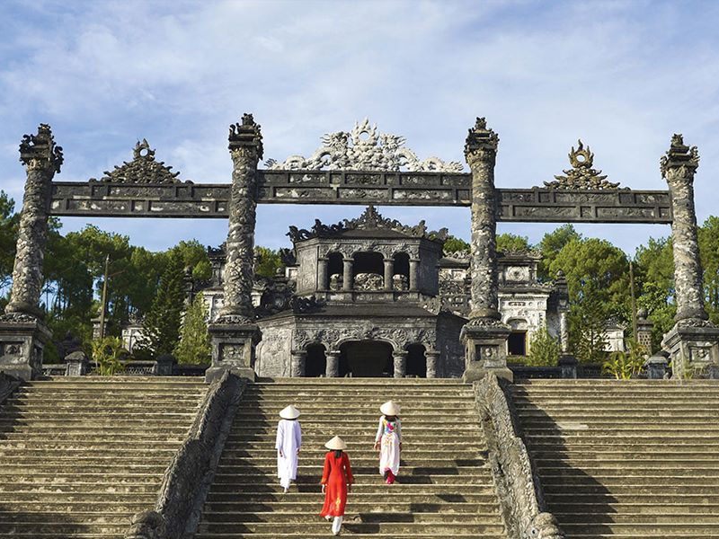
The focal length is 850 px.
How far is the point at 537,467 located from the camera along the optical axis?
1245 cm

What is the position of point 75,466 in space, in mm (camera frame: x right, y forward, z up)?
(-4228, 12654, -2942)

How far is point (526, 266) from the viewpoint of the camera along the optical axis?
151ft

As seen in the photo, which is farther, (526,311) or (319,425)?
(526,311)

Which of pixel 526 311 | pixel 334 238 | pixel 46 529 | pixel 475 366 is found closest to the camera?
pixel 46 529

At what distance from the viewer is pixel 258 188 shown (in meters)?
20.5

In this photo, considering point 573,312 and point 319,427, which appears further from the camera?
point 573,312

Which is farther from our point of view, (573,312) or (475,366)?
(573,312)

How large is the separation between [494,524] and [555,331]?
116ft

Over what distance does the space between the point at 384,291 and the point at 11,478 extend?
76.0 feet

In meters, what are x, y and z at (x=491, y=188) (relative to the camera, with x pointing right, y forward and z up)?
(3.13, 20.08, 1.93)

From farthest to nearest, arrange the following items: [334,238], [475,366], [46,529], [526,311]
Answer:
1. [526,311]
2. [334,238]
3. [475,366]
4. [46,529]

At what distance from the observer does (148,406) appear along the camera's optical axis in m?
15.1

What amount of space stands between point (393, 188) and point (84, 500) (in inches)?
438

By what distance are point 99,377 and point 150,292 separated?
42233 mm

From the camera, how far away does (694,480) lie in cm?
1239

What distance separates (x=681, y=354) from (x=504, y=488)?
8633 mm

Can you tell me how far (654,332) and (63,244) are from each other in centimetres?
3483

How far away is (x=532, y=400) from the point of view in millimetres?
15427

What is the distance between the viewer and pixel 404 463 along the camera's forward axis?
41.8 feet

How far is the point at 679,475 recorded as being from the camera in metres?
12.5

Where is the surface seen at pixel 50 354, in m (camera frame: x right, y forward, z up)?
(-11.96, 32.88, -3.29)

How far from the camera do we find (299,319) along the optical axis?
3246 centimetres
